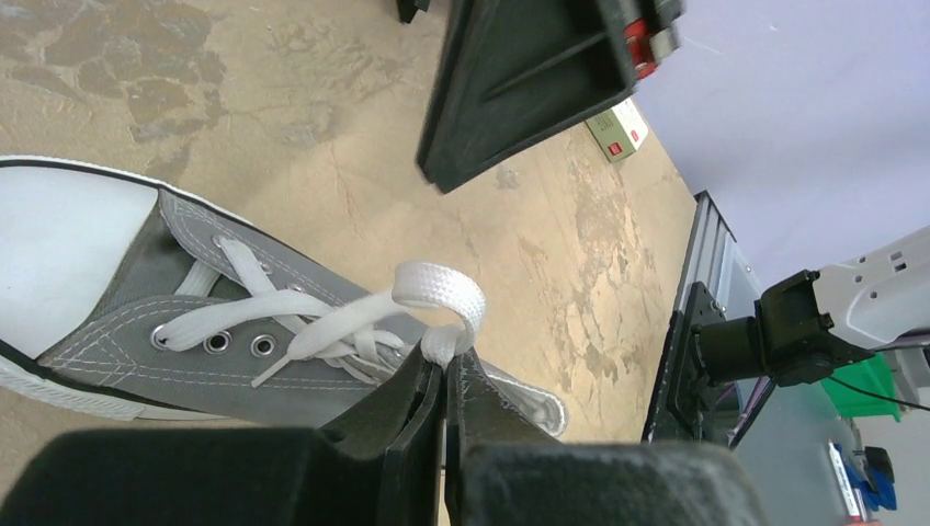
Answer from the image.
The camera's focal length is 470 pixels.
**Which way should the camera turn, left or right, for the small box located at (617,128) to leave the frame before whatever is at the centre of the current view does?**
Left

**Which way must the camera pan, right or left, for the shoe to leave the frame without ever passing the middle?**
Right

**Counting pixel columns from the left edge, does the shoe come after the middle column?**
No

